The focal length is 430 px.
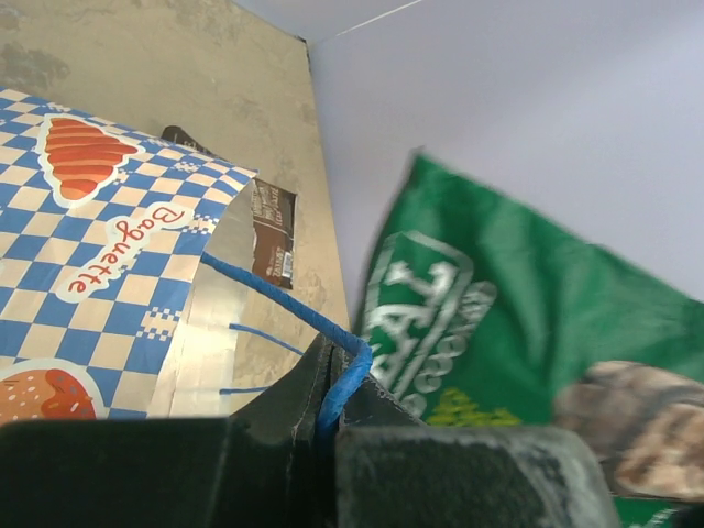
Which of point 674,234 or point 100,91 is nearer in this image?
point 100,91

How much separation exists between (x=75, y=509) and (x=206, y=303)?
0.43 meters

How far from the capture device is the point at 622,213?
708mm

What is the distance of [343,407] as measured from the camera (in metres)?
0.08

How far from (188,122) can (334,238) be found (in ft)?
1.29

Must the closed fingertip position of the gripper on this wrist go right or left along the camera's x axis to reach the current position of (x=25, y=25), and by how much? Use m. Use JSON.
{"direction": "left", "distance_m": 0.320}

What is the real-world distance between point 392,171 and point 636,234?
0.45 meters

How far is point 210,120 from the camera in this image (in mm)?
626

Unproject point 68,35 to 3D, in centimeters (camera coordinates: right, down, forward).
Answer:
(-31.1, -24.9, 45.5)

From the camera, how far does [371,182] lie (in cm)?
90.6

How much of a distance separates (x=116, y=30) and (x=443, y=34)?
22.29 inches

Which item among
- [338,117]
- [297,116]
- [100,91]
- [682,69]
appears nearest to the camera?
[100,91]

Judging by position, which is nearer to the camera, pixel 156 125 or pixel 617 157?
pixel 156 125

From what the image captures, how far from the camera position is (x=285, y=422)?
73 mm

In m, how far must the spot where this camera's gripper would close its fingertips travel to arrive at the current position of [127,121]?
0.49

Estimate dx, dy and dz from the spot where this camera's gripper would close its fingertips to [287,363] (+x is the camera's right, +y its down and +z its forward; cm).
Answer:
(-11.1, 13.7, 57.7)

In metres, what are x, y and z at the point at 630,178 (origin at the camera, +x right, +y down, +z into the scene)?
(0.449, -0.146, 0.696)

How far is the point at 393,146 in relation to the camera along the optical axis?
2.874 feet

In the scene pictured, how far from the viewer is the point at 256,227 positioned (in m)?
0.64

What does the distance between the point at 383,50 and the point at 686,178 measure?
0.59 metres

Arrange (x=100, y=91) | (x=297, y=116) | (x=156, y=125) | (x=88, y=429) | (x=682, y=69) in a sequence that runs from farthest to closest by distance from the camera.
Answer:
(x=297, y=116), (x=682, y=69), (x=156, y=125), (x=100, y=91), (x=88, y=429)

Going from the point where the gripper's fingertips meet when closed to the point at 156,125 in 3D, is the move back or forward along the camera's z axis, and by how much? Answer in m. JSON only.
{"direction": "forward", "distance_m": 0.395}

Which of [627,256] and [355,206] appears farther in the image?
[355,206]

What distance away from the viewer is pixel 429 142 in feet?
2.76

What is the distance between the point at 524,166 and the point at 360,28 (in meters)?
0.44

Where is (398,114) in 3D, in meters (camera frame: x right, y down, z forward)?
(0.083, -0.309, 0.863)

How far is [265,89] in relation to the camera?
2.458 ft
